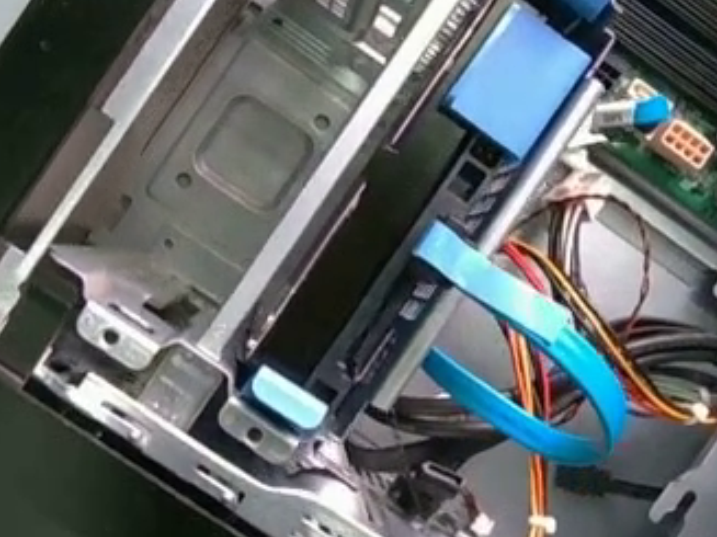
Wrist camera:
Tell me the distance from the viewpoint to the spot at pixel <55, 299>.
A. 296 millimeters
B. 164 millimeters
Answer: B.
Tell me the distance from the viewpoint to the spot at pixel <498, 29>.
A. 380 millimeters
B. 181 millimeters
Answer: B.
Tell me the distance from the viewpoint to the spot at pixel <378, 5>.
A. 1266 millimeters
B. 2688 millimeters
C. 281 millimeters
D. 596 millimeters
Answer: C.
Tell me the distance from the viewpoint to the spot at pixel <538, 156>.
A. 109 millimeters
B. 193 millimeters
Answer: B.
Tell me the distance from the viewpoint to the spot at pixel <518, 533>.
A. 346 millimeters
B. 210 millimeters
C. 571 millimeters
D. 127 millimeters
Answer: A.
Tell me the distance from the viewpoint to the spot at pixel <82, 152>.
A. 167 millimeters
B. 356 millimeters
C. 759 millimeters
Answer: A.
